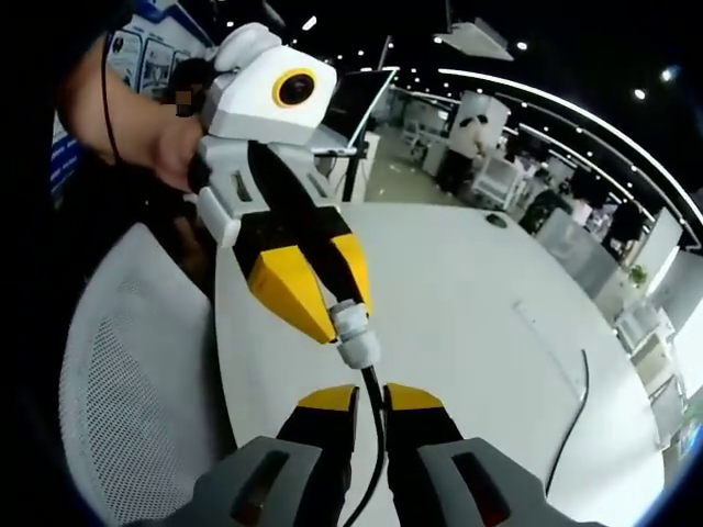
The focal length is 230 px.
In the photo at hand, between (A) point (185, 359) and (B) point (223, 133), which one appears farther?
(A) point (185, 359)

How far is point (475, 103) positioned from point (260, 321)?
565.7 centimetres

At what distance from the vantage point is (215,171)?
92 millimetres

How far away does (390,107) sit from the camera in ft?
14.436

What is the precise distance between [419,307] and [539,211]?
248.5 cm

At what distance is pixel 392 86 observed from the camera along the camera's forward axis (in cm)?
411.0

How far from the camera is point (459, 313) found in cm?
39.9

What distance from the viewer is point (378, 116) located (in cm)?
451.0

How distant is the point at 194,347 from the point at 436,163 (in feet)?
13.360

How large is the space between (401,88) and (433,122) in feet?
4.123

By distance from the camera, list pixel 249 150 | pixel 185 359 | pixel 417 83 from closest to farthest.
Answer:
pixel 249 150 < pixel 185 359 < pixel 417 83

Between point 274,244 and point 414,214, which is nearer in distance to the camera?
point 274,244

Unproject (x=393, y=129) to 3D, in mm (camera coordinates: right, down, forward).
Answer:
(715, -3277, 4535)

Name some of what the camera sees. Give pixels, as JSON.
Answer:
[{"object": "cable", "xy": [380, 440]}]

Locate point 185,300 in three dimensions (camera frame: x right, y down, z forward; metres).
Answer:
(-0.243, 0.038, 0.249)

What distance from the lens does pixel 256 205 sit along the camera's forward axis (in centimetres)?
9.9

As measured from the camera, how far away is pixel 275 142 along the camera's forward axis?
0.419 ft

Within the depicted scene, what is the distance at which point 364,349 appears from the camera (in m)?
0.101
